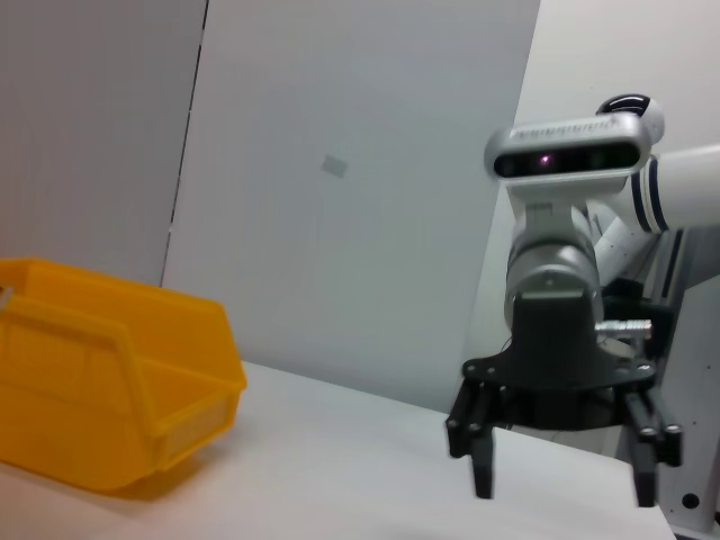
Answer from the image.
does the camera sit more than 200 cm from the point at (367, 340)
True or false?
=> False
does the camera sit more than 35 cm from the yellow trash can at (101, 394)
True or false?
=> True
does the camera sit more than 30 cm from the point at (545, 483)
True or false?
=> True
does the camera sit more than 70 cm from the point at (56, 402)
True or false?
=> False
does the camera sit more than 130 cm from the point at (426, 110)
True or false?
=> False
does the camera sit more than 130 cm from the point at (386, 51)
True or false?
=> False
